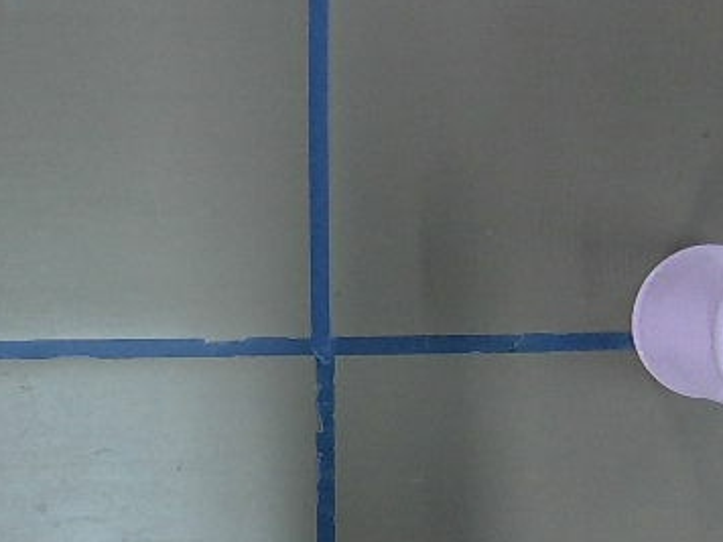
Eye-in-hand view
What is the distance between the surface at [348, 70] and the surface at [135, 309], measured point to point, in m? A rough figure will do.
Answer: 0.17
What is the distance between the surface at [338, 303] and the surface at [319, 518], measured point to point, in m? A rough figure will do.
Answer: 0.12
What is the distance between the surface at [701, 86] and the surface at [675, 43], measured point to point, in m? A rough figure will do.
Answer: 0.03
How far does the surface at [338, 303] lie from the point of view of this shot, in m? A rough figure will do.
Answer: 0.50
